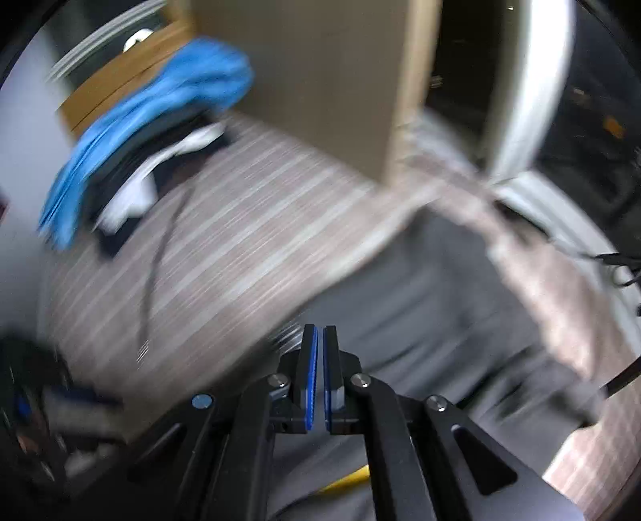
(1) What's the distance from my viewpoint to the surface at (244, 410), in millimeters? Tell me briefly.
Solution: The estimated depth of the surface at (244, 410) from the camera is 62 millimeters.
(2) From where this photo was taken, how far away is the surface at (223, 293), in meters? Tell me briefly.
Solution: The distance between the lens and the surface at (223, 293) is 0.214 meters.
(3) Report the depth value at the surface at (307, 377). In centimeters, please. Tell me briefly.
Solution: The depth of the surface at (307, 377) is 8.0 centimeters.
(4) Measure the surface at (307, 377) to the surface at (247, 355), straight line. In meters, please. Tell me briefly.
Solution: From the surface at (307, 377) to the surface at (247, 355) it is 0.121 meters.
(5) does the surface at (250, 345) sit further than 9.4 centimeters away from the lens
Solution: Yes.
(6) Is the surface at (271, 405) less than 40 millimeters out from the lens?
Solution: No.
